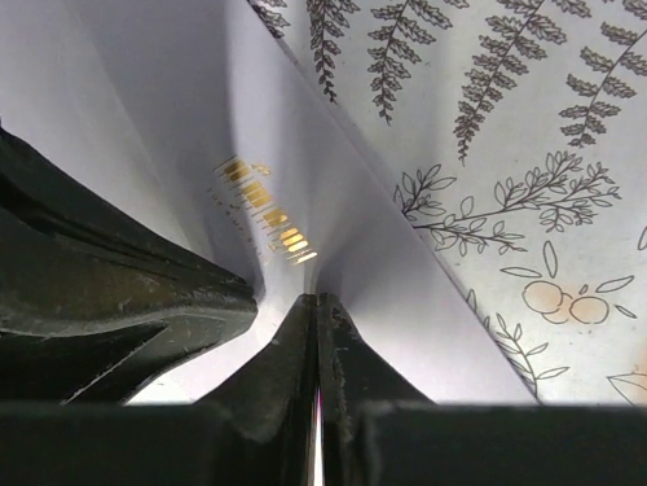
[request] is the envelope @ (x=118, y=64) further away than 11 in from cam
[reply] No.
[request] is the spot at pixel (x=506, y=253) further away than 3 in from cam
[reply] Yes.
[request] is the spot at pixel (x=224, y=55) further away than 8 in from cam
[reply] No.
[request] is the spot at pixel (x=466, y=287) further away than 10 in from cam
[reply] No.
